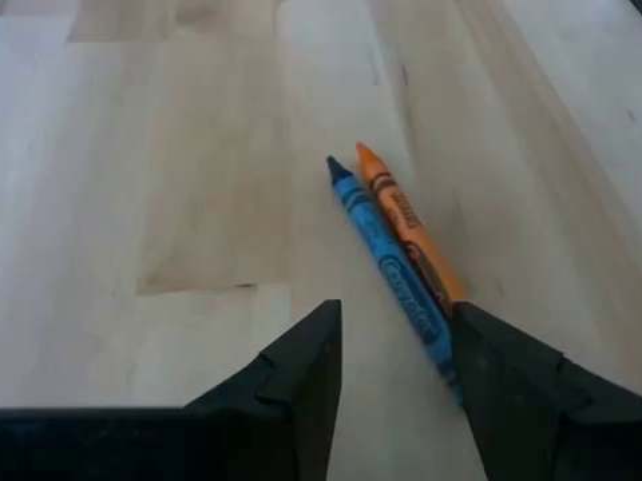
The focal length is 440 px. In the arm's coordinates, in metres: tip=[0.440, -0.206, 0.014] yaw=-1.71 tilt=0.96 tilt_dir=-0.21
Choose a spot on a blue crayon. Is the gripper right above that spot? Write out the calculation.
Blue crayon: at (385, 258)
Where the gripper would land: (391, 341)
Offset right in the image ≈ -0.001 m
Offset up in the image ≈ 0.024 m
Image right, in the arm's axes = (cos(yaw), sin(yaw)) = (cos(-1.71), sin(-1.71)) = (-0.139, -0.990)
Image up, in the arm's axes = (-sin(yaw), cos(yaw)) = (0.990, -0.139)
Move = offset right * image right + offset up * image up = -0.001 * (-0.139, -0.990) + 0.024 * (0.990, -0.139) = (0.024, -0.002) m
Goal = tip + move = (0.440, -0.206) + (0.024, -0.002) = (0.464, -0.208) m
Distance to move = sqrt(0.024^2 + (-0.002)^2) = 0.024 m
Lined up (within 0.02 m)? 0.024 >= 0.02, so no
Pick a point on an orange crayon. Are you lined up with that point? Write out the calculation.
Orange crayon: at (408, 231)
Where the gripper would land: (391, 341)
Offset right in the image ≈ 0.005 m
Offset up in the image ≈ 0.033 m
Image right, in the arm's axes = (cos(yaw), sin(yaw)) = (cos(-1.71), sin(-1.71)) = (-0.139, -0.990)
Image up, in the arm's axes = (-sin(yaw), cos(yaw)) = (0.990, -0.139)
Move = offset right * image right + offset up * image up = 0.005 * (-0.139, -0.990) + 0.033 * (0.990, -0.139) = (0.032, -0.010) m
Goal = tip + move = (0.440, -0.206) + (0.032, -0.010) = (0.472, -0.216) m
Distance to move = sqrt(0.032^2 + (-0.010)^2) = 0.034 m
Lined up (within 0.02 m)? 0.034 >= 0.02, so no
